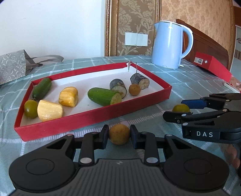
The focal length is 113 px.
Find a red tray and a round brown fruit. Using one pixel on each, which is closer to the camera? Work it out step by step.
Red tray: pixel (90, 116), depth ≈ 16.1 cm
Round brown fruit: pixel (119, 134), depth ≈ 13.2 cm
Comparison: 13.2 < 16.1
Closer to the camera: round brown fruit
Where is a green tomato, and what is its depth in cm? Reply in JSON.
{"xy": [30, 108], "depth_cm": 16.0}
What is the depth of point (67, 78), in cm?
29.3
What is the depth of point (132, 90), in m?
0.246
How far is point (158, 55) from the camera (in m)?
0.490
